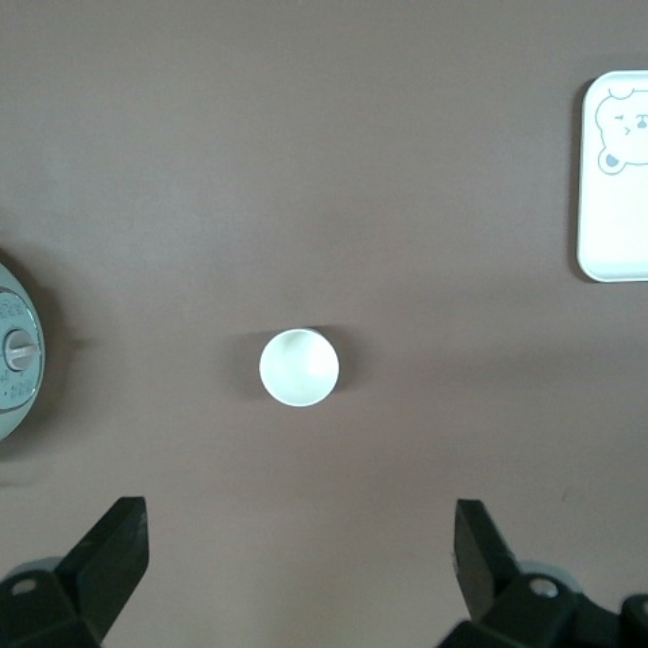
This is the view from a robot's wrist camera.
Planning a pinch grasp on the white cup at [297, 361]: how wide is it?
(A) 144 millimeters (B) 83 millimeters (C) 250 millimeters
(B) 83 millimeters
